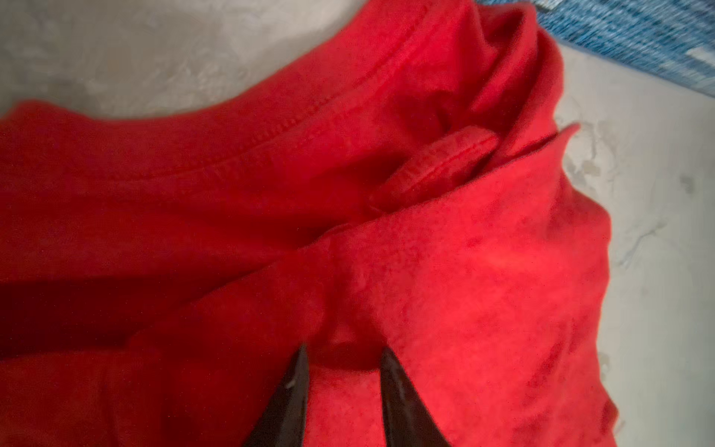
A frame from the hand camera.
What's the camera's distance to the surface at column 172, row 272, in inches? Roughly 3.2 in
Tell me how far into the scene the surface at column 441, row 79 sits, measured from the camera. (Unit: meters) Roughly 0.110 m
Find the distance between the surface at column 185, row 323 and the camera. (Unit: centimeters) Roughly 8.2 cm
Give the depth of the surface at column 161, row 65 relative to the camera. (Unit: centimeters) Roughly 8.1 cm
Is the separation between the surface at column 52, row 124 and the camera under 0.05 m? No
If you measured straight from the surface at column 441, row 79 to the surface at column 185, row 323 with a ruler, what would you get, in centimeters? Roughly 13.3 cm
